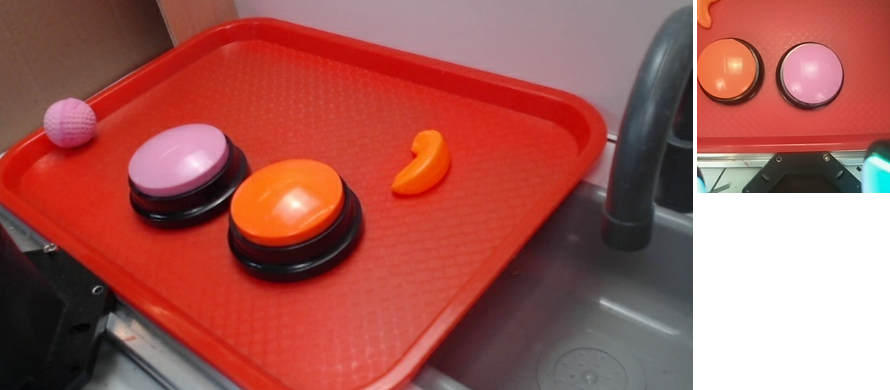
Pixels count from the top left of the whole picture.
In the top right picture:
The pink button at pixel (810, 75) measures 8 cm across.
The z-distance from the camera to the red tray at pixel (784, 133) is 29 cm.
